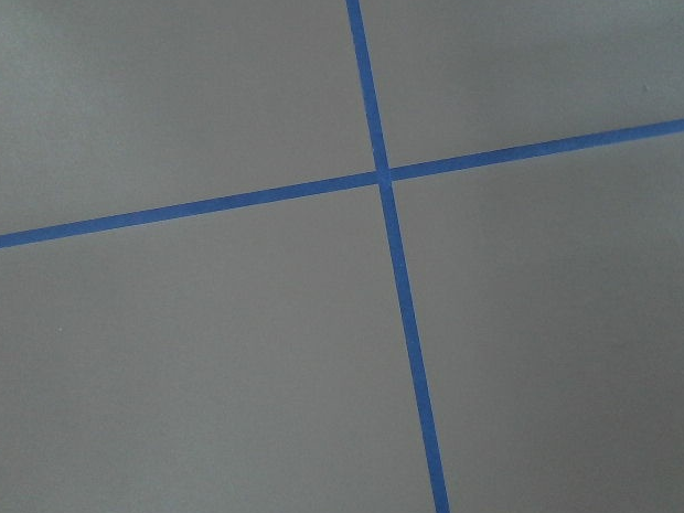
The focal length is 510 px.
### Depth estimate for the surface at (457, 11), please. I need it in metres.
0.400 metres

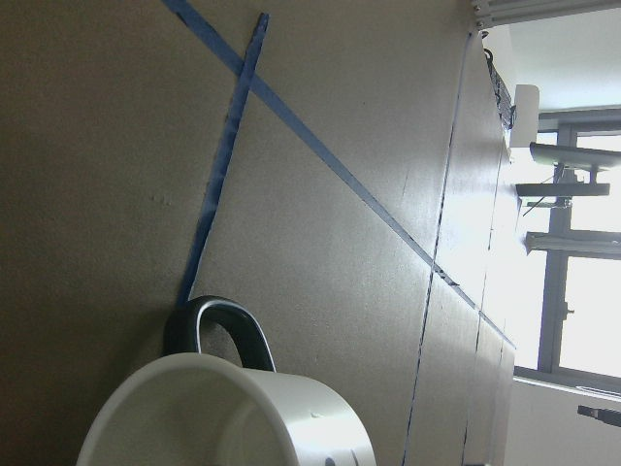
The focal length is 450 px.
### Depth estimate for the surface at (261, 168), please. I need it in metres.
0.257 metres

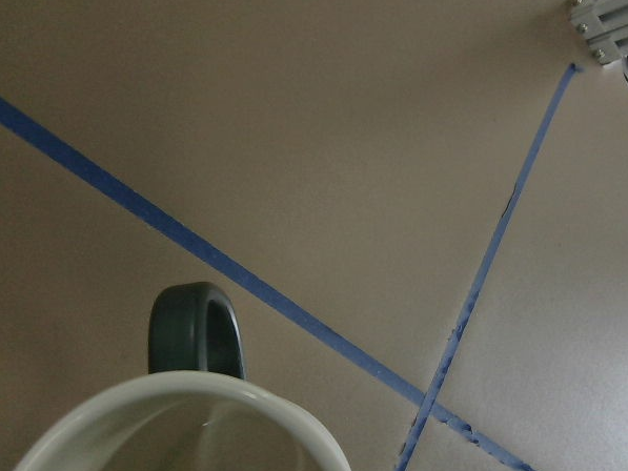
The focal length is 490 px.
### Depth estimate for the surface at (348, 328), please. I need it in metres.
0.332 metres

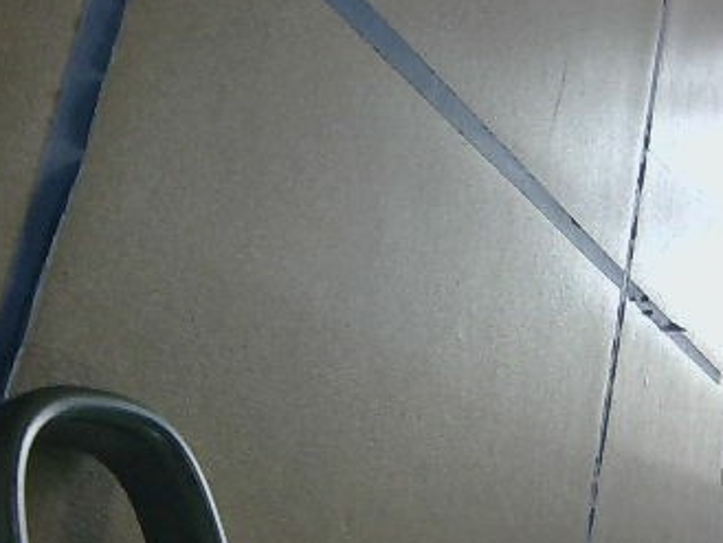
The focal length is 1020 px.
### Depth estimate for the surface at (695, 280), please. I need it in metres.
0.707 metres

